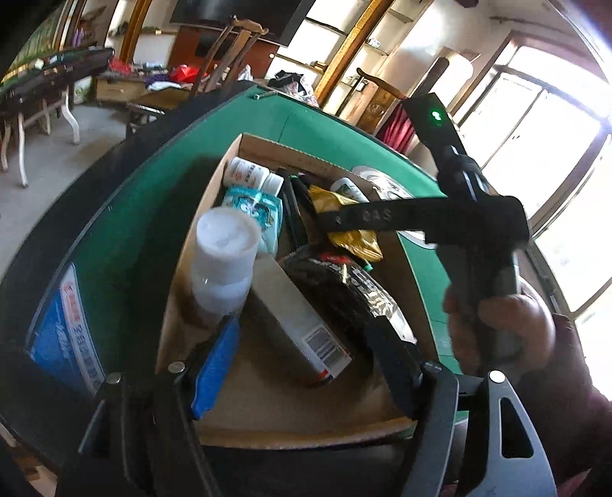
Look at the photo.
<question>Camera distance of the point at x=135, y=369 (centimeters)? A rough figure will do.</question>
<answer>roughly 10 centimeters</answer>
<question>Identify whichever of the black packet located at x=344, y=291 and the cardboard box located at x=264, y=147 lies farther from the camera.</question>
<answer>the cardboard box</answer>
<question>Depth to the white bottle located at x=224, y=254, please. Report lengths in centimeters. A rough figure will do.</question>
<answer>roughly 9 centimeters</answer>
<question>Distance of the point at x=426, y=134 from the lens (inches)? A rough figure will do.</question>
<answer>roughly 5 inches</answer>
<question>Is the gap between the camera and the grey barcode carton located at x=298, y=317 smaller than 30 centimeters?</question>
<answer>yes</answer>
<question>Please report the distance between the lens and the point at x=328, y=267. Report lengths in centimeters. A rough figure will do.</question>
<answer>roughly 17 centimeters</answer>
